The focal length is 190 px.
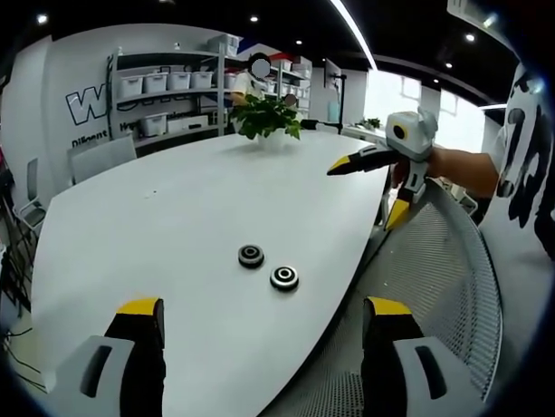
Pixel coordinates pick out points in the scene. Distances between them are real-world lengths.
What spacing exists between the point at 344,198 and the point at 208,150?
788 mm

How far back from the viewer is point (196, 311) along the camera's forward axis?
0.738 ft

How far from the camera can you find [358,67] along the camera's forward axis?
4.00 meters

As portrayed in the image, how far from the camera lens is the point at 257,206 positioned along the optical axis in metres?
0.48

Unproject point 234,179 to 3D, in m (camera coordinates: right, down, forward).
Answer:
(-0.141, -0.095, 0.621)

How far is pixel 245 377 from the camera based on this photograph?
0.507 feet

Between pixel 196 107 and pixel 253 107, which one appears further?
pixel 196 107

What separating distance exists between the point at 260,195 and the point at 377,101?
5.46 m

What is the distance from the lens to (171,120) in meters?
2.02

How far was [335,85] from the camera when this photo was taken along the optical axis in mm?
1872

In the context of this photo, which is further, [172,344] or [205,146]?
[205,146]

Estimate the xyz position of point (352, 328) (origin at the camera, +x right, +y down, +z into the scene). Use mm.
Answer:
(109, 171, 220)

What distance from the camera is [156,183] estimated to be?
58.2 cm

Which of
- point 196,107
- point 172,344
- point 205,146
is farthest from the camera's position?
point 196,107

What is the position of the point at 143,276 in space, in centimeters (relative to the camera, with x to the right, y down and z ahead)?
(-23.3, 11.6, 25.8)

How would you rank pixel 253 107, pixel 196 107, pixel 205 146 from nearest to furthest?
1. pixel 253 107
2. pixel 205 146
3. pixel 196 107

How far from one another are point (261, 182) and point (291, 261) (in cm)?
34.1

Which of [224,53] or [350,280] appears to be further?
[224,53]

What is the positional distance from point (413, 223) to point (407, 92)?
5689mm

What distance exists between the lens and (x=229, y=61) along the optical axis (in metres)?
2.17

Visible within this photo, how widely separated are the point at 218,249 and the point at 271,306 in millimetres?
150

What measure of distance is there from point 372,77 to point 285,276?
233.51 inches

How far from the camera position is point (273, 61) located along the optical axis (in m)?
3.02
